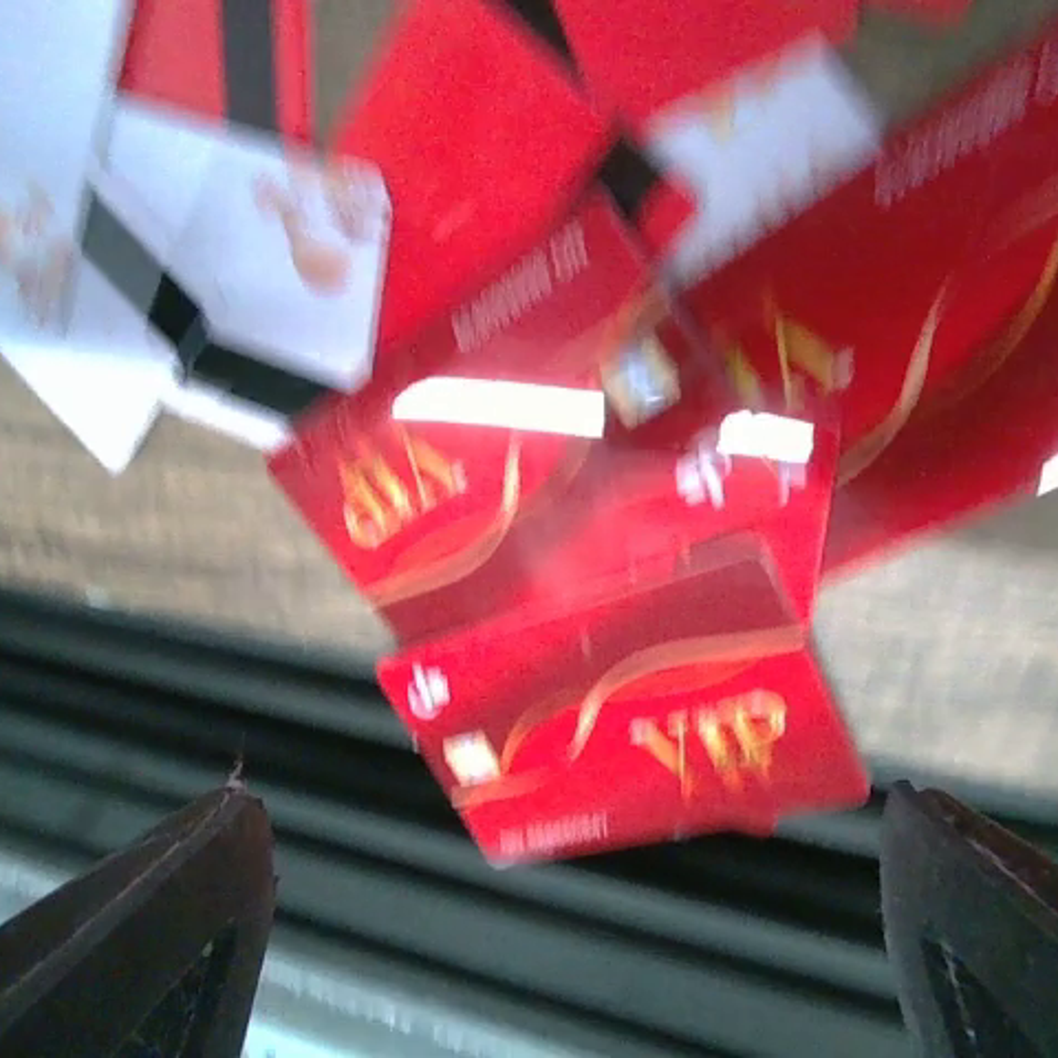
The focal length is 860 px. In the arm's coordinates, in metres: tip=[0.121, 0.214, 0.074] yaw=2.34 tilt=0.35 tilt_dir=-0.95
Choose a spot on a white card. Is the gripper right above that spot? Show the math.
White card: at (759, 144)
Spot straight below the gripper: (697, 600)
Gap right in the picture ≈ 0.004 m
Gap up in the picture ≈ 0.072 m
Picture right, in the arm's axes = (cos(yaw), sin(yaw)) = (cos(2.34), sin(2.34)) = (-0.696, 0.718)
Picture up, in the arm's axes = (-sin(yaw), cos(yaw)) = (-0.718, -0.696)
Move = gap right × picture right + gap up × picture up = 0.004 × (-0.696, 0.718) + 0.072 × (-0.718, -0.696) = (-0.054, -0.047) m
New position = tip + move = (0.121, 0.214) + (-0.054, -0.047) = (0.067, 0.167) m
Length of the move = √((-0.054)² + (-0.047)²) = 0.072 m
Lined up (within 0.02 m)? 0.072 ≥ 0.02, so no
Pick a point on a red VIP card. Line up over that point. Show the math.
Red VIP card: at (657, 710)
Spot straight below the gripper: (697, 600)
Gap right in the picture ≈ -0.006 m
Gap up in the picture ≈ -0.025 m
Picture right, in the arm's axes = (cos(yaw), sin(yaw)) = (cos(2.34), sin(2.34)) = (-0.696, 0.718)
Picture up, in the arm's axes = (-sin(yaw), cos(yaw)) = (-0.718, -0.696)
Move = gap right × picture right + gap up × picture up = -0.006 × (-0.696, 0.718) + (-0.025) × (-0.718, -0.696) = (0.022, 0.013) m
New position = tip + move = (0.121, 0.214) + (0.022, 0.013) = (0.143, 0.227) m
Length of the move = √(0.022² + 0.013²) = 0.026 m
Lined up before the move (within 0.02 m)? 0.026 ≥ 0.02, so no
